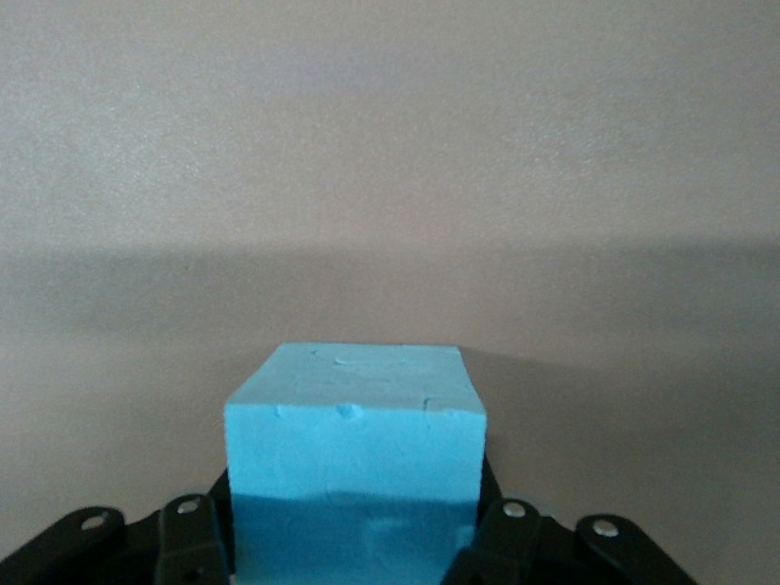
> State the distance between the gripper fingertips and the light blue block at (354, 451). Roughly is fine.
Roughly 0.06 m.
